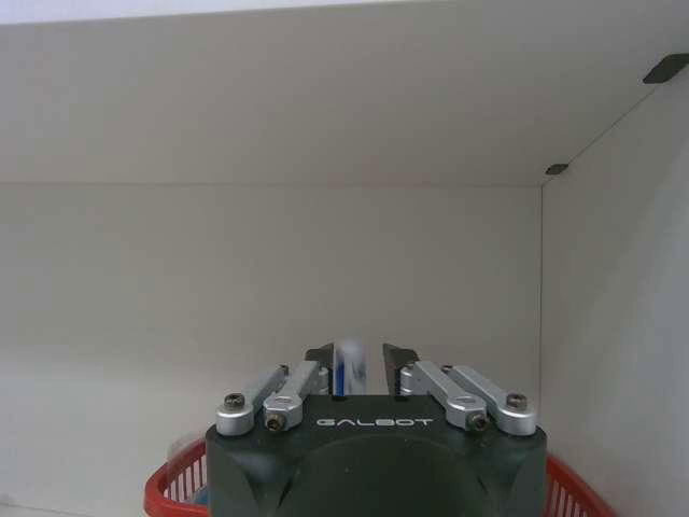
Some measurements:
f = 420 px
**From where this photo was taken, how far away is the spot at pixel (x=52, y=424)? Roughly is fine.**
43 centimetres.

**Quick sanity check: the spot at pixel (x=71, y=251) more than 30 centimetres out from the camera? (Y/N)**
Y.

**Estimate how far from the lens the spot at pixel (x=85, y=341) is. Roughly is fine.**
43 centimetres.

**How far off is the spot at pixel (x=230, y=312) from whoever took this picture? Roughly is fine.**
41 centimetres.

**What's the distance from my viewpoint to the spot at pixel (x=152, y=378)? Roughly is fine.**
42 centimetres.

